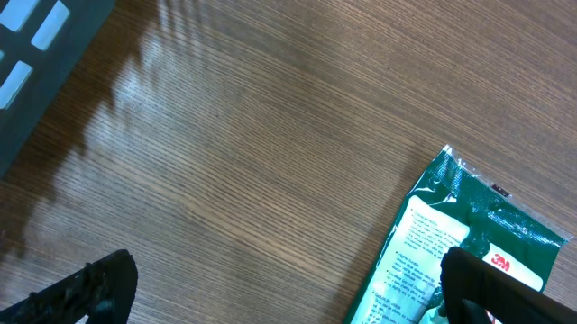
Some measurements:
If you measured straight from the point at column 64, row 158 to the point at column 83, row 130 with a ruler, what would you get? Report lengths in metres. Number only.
0.023
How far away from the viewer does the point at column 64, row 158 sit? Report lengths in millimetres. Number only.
196
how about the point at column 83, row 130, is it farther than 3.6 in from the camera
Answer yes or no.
yes
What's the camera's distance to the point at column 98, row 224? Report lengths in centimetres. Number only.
19.7
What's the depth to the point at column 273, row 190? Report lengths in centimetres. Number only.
21.6
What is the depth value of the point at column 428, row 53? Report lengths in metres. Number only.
0.242
